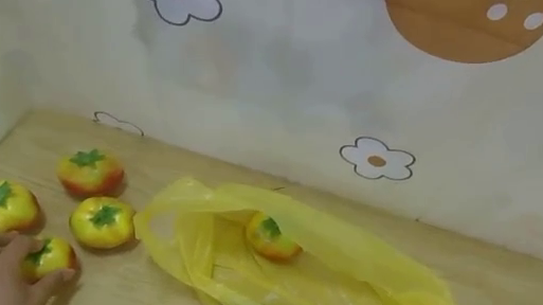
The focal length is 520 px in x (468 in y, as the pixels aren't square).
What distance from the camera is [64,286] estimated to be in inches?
21.83

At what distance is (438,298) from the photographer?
1.836 ft

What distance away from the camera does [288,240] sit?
580mm

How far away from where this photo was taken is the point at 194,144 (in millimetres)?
728

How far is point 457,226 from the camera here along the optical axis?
0.681 m

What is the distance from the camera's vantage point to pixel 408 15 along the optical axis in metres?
0.442

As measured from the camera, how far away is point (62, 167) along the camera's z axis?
645 mm

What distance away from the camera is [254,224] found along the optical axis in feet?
2.042

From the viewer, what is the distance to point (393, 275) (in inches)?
23.14

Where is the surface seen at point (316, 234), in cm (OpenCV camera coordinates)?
(5.0, 10.2, 57.2)

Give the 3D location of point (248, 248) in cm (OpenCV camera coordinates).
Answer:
(-2.8, 13.2, 63.5)

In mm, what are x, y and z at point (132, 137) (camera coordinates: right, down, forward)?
(-193, -19, 752)
